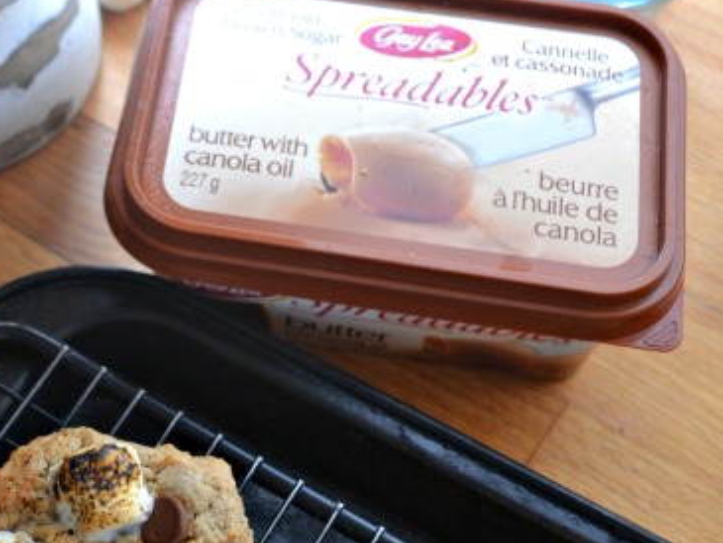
**Distance of the plastic butter container seen at column 407, row 161 from camera < 69 cm? True or false?**
true

**What's the camera's distance to pixel column 468, row 383 in cm?**
57.7

**what depth is pixel column 280, row 427 at
Answer in cm.**
55.4

**If I drew a straight line from pixel column 630, row 48 to the plastic butter container seen at column 407, row 161, how long would it be in cm?**
5.8

**depth from camera for pixel column 712, row 472
Answer in cm.**
56.6

